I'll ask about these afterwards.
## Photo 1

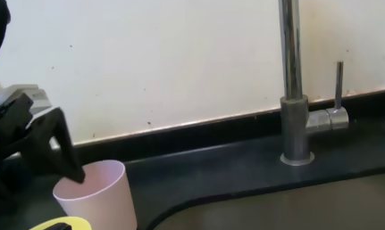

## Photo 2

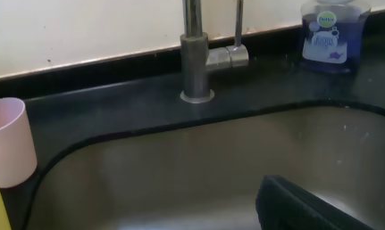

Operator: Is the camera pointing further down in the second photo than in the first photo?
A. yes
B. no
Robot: A
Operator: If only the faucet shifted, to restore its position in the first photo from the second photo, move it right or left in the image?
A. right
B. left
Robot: A
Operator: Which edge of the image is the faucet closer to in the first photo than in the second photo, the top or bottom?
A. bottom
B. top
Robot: A
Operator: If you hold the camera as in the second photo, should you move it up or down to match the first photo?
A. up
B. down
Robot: A
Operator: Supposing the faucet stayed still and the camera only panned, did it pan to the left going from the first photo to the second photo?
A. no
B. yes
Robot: A
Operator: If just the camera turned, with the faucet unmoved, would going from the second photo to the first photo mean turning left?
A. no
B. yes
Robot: B
